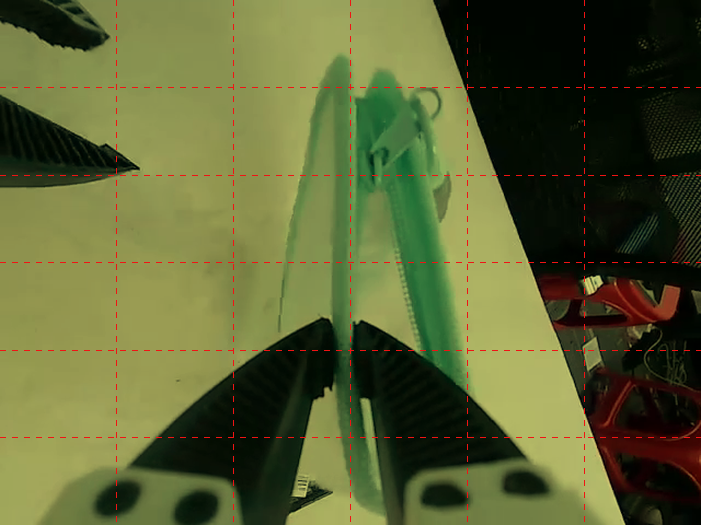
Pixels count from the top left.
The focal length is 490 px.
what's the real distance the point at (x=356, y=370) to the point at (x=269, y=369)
about 1.1 inches
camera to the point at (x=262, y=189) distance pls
about 14.0 inches
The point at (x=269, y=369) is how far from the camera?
about 4.4 inches
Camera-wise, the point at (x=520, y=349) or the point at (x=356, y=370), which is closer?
the point at (x=356, y=370)
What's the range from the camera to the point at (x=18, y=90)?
about 10.8 inches
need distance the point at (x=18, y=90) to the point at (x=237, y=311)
about 7.1 inches
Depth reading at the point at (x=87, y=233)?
about 11.5 inches
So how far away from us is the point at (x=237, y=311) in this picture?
about 13.5 inches
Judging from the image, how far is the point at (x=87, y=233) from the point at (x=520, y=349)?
about 16.1 inches
